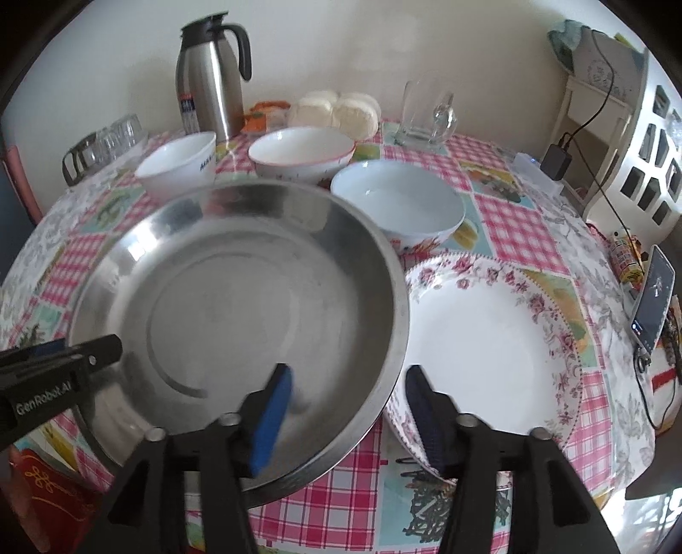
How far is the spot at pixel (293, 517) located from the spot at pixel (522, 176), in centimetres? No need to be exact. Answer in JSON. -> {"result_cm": 59}
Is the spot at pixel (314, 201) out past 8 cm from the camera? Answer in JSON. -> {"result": true}
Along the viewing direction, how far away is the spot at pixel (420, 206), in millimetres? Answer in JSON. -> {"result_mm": 233}
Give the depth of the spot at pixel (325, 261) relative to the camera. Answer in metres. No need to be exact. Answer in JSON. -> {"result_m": 0.18}
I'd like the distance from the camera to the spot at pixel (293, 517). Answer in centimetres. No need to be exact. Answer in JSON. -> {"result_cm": 11}
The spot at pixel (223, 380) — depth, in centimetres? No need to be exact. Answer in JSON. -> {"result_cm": 14}
